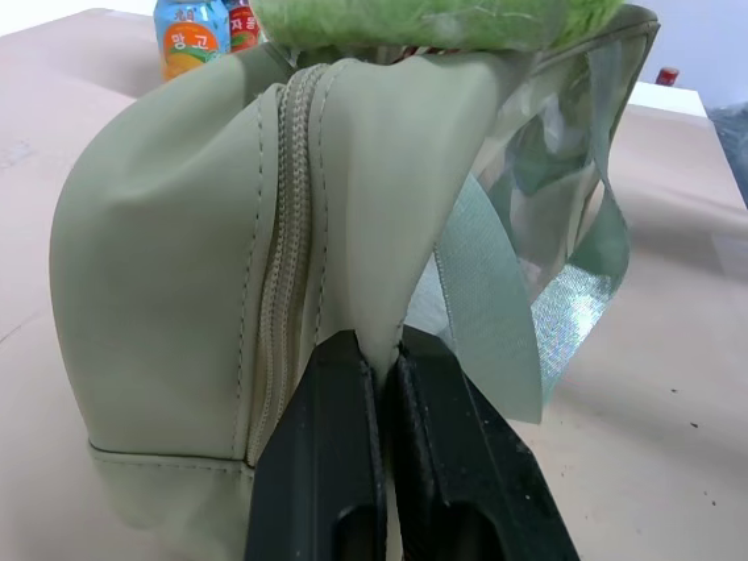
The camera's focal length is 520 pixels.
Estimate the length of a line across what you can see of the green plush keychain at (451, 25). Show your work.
Physical size ≈ 7.4 cm
Endpoints: (262, 25), (603, 25)
Size in the image = 603 − 262 = 341 px
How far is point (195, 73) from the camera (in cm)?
11.5
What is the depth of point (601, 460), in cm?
21.9
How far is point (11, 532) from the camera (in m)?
0.182
